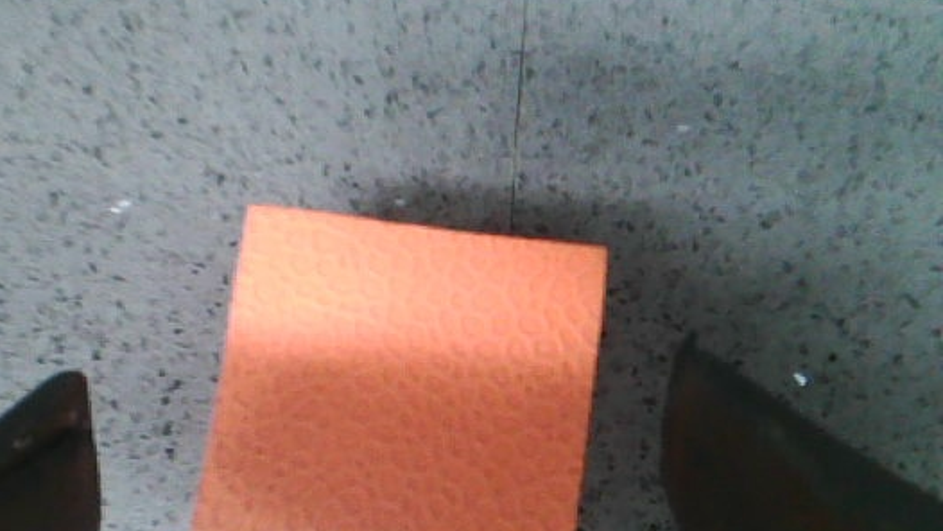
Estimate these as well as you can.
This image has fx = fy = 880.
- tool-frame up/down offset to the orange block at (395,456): Down 0.018 meters
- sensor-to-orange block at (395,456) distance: 0.139 meters
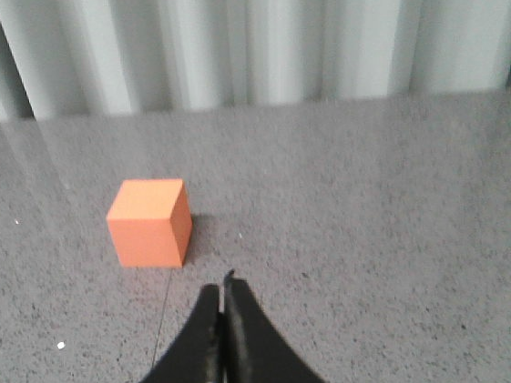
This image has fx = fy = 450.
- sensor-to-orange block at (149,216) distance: 0.399 meters
